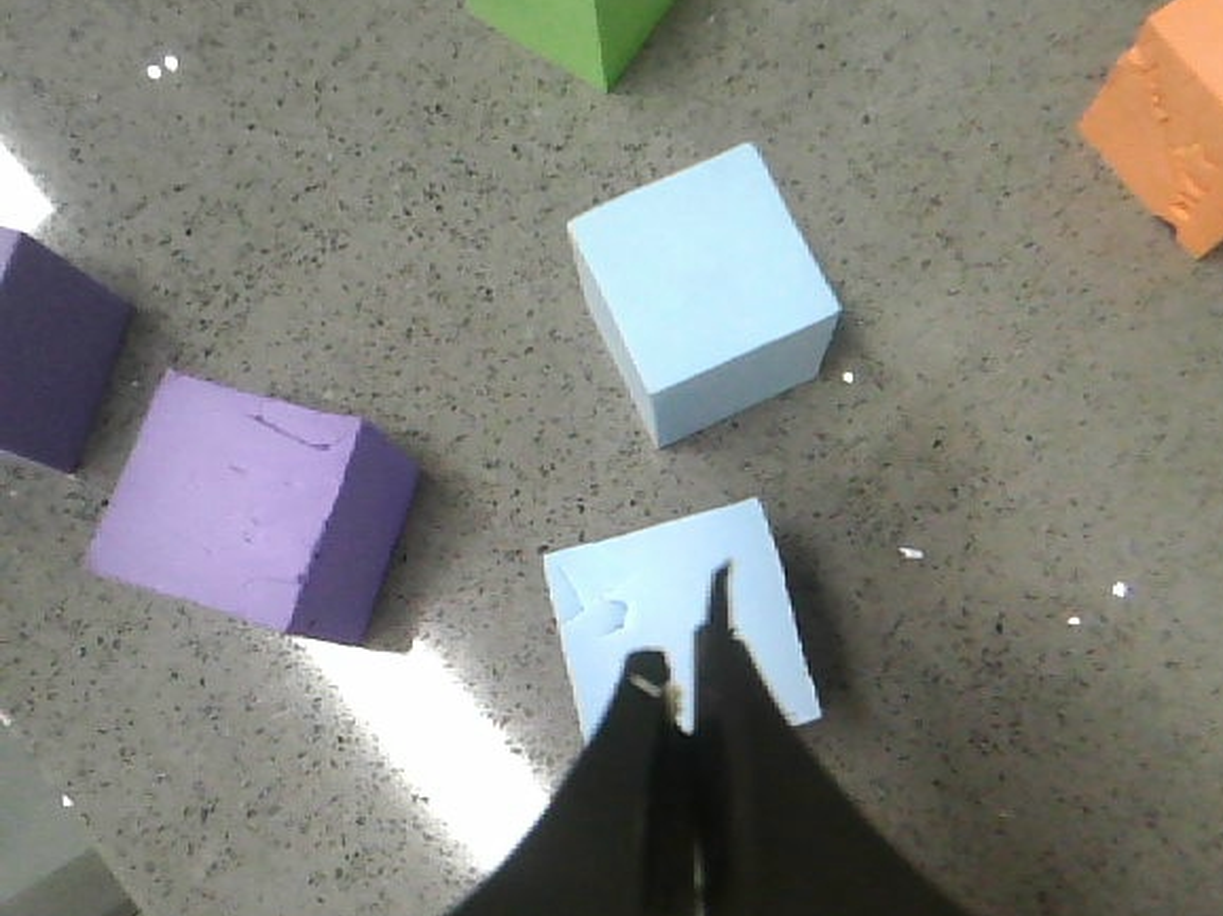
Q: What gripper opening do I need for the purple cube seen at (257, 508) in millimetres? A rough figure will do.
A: 77 millimetres
